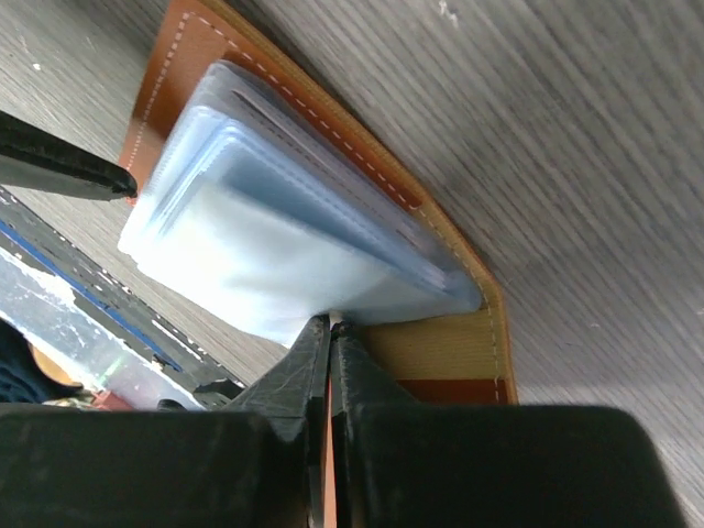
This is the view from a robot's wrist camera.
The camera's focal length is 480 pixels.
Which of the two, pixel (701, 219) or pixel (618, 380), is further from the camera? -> Pixel (618, 380)
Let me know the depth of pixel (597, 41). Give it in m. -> About 0.06 metres
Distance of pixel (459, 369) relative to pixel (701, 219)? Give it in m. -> About 0.06 metres
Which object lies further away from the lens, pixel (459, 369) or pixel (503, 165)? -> Pixel (459, 369)
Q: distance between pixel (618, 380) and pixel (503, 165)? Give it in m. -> About 0.06 metres
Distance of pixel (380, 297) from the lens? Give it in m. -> About 0.11 metres
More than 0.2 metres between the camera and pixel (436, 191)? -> No
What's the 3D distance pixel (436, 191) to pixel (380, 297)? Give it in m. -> About 0.03 metres
